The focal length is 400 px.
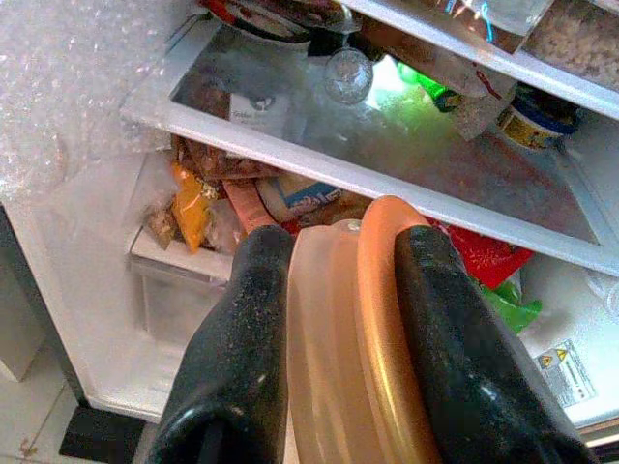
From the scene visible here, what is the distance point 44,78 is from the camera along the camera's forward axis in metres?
0.245

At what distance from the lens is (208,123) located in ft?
1.257

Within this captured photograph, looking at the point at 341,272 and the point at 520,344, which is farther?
the point at 341,272

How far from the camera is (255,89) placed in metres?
0.479

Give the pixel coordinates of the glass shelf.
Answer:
(367,146)

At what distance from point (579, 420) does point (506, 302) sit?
16.9cm

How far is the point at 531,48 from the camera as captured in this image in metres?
0.299

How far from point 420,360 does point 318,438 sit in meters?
0.023

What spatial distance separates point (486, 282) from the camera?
1.664 ft

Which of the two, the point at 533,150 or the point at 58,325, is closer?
the point at 58,325

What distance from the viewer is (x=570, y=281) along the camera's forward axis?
1.773ft

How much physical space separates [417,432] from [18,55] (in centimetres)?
28.0

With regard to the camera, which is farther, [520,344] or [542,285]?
[542,285]

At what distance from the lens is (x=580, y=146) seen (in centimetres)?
58.2

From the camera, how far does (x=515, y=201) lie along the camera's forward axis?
497 mm

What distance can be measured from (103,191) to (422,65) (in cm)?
39.4

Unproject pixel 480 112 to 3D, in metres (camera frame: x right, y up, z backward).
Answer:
(0.226, 0.160, -0.533)

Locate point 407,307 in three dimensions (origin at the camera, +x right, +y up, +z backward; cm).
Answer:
(1.8, -1.5, -7.5)
